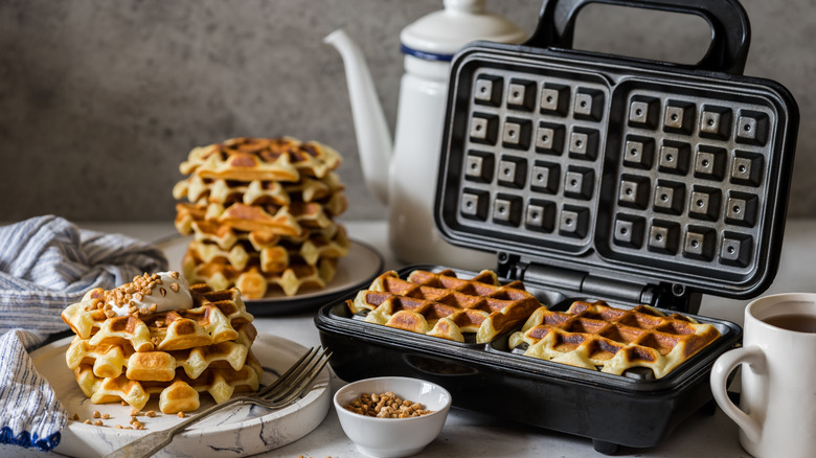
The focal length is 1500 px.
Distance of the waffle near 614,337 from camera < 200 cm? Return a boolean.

true

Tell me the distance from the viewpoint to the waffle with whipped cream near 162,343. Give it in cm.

85.6 cm

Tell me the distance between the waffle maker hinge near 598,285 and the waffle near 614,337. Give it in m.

0.095 m

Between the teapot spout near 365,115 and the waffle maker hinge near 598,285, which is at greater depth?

the teapot spout

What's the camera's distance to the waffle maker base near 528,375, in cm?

83.0 cm

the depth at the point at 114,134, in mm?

1266 mm

